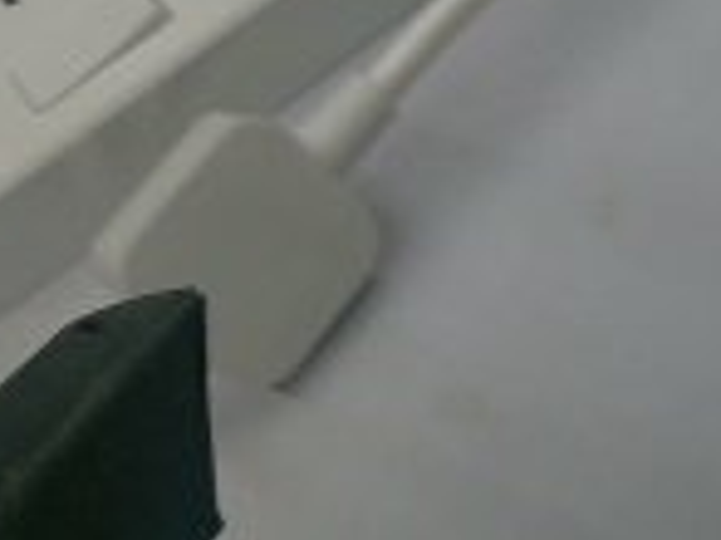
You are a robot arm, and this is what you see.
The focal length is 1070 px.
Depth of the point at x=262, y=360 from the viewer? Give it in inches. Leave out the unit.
7.0
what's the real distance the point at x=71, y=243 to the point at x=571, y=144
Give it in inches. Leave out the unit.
3.8
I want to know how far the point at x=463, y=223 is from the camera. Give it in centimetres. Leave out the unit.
19.1
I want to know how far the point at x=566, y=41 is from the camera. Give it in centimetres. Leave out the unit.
20.5
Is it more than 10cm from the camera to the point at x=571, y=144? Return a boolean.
true
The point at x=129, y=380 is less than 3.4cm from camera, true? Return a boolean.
false
